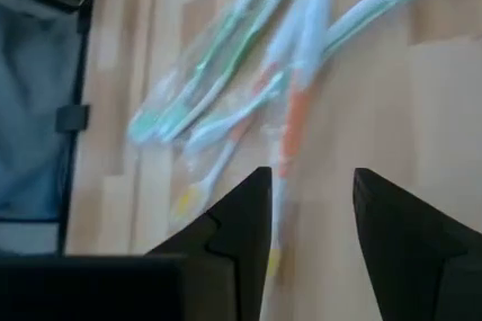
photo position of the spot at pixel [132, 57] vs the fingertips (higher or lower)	Higher.
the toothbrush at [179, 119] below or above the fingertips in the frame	Above.
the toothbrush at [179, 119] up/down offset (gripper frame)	1.5 inches down.
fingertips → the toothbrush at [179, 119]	6.9 inches.
